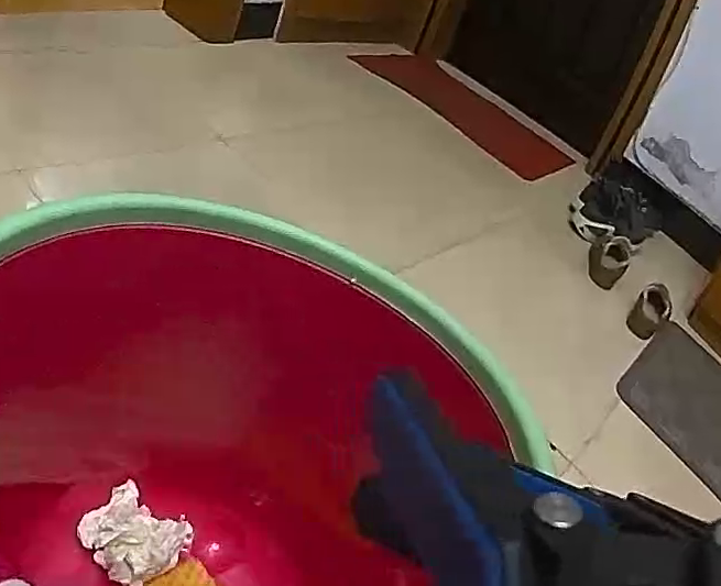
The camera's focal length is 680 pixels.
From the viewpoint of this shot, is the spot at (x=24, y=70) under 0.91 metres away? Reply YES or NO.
NO
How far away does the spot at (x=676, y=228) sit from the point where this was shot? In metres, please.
approx. 2.102 metres
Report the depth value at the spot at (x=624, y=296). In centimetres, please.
approx. 166.8 centimetres
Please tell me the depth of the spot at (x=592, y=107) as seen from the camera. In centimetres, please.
approx. 228.5 centimetres
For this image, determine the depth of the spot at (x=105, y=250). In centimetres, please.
approx. 27.7 centimetres
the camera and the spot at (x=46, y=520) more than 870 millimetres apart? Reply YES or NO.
NO
